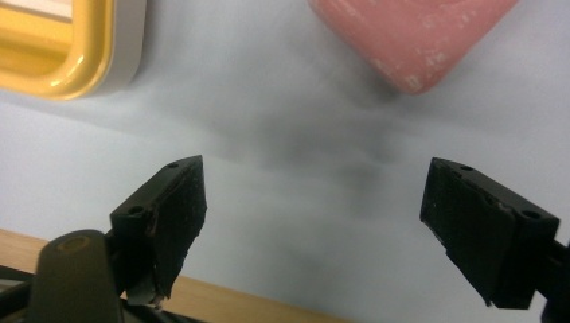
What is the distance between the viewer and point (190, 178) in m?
0.086

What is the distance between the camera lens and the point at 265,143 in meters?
0.132

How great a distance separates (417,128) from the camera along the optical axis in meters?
0.125

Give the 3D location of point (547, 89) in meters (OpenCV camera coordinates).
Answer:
(0.106, -0.029, 0.117)

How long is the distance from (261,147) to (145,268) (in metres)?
0.076

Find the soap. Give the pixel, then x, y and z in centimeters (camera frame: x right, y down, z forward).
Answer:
[417,32], at (4.0, -3.9, 8.8)

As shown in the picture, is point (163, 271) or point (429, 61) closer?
point (163, 271)

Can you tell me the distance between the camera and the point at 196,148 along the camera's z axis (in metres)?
0.135

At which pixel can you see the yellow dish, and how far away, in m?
[59, 47], 0.115 m

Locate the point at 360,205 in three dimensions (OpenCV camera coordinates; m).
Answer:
(0.036, 0.021, 0.137)

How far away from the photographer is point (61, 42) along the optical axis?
11.4cm

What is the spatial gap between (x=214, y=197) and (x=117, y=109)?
0.059m

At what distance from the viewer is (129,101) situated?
13.1cm

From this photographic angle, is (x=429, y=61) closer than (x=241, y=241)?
Yes

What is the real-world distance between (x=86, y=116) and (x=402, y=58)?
0.136 metres

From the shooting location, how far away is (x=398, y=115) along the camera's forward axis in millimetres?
124

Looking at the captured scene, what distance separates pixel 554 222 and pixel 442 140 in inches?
2.76

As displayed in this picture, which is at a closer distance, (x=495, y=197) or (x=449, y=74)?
(x=495, y=197)

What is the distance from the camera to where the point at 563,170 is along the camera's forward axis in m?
0.126
